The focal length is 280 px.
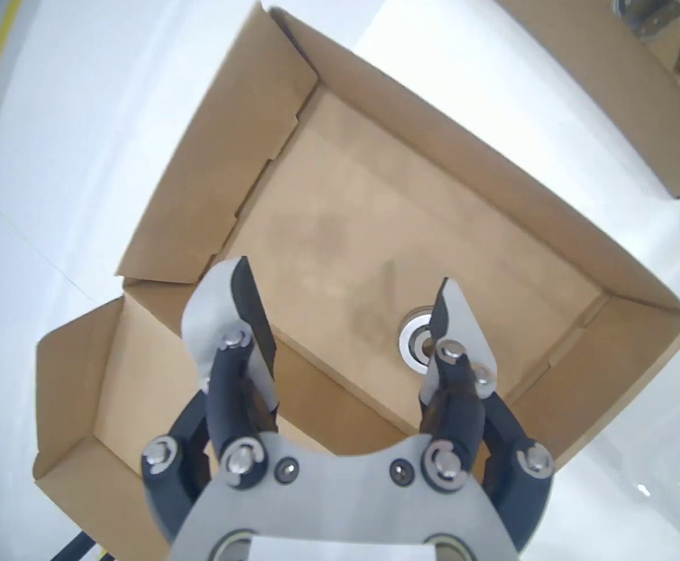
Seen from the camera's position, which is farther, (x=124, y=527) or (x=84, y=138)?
(x=84, y=138)

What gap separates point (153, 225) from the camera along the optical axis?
0.601ft

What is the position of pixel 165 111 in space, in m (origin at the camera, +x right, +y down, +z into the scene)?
(-0.180, -0.174, 0.267)

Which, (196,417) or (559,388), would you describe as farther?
(559,388)

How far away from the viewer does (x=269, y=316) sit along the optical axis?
250mm

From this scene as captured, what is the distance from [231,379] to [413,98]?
16.2 centimetres

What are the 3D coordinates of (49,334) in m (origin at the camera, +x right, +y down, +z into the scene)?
(-0.191, 0.035, 0.165)

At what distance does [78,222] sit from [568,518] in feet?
2.040

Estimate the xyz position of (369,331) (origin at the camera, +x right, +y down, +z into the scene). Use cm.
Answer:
(2.6, 4.4, 24.0)

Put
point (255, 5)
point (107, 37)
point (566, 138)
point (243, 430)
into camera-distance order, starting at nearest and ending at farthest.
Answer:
1. point (243, 430)
2. point (255, 5)
3. point (566, 138)
4. point (107, 37)

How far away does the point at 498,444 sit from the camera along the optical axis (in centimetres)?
7.7

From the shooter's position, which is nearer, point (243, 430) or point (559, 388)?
point (243, 430)

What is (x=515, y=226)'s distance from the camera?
0.210 meters

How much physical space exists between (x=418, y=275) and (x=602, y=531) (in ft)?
1.055

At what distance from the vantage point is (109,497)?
242 millimetres

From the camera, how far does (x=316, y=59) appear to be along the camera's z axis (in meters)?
0.178

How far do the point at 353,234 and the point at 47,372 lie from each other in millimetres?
249

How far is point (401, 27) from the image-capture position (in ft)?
0.646

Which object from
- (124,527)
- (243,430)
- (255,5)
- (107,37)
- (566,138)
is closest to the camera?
(243,430)

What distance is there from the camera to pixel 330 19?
0.678 ft

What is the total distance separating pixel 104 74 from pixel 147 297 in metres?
0.277

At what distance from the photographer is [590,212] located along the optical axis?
199mm

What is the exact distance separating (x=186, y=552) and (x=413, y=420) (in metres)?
0.231
